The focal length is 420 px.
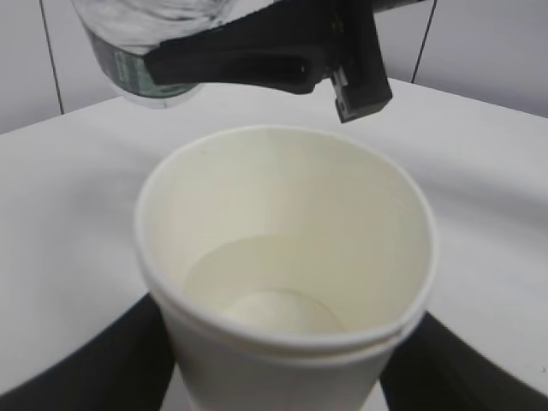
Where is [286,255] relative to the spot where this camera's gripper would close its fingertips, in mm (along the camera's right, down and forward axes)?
(2, -10, 22)

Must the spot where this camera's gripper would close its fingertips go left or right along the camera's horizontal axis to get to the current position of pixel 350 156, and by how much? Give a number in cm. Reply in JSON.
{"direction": "right", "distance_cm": 2.0}

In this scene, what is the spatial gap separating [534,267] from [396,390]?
222 mm

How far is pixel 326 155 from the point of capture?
0.12 metres

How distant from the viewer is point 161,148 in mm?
369

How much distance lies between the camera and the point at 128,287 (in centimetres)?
22.8

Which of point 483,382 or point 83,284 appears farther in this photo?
point 83,284

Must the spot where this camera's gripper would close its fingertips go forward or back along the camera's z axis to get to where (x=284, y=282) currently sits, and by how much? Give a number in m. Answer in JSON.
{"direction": "forward", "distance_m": 0.028}

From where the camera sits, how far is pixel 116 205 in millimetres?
291

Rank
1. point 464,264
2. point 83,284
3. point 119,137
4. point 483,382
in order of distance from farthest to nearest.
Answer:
point 119,137
point 464,264
point 83,284
point 483,382

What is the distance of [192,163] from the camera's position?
10.9cm

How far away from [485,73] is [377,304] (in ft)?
1.83

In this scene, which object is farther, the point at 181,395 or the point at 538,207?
the point at 538,207

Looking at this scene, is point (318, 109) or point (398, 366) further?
point (318, 109)

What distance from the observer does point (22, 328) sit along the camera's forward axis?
200 millimetres

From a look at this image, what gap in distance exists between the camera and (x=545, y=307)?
0.24m

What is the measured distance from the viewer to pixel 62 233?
0.857 ft

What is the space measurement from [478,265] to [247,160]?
211 mm

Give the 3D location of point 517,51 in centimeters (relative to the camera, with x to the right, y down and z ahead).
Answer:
(31.3, -18.0, 54.6)

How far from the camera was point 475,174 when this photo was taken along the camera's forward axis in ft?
1.26

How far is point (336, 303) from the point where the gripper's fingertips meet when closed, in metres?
0.03

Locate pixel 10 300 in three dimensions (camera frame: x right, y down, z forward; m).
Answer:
(-0.132, 0.055, 0.213)

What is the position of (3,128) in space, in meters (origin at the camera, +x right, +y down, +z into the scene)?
(-0.245, -0.057, 0.386)

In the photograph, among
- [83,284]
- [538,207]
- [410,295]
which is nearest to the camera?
[410,295]

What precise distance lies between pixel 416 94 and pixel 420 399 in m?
0.54

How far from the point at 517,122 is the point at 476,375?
52.7 centimetres

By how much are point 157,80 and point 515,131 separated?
0.46 m
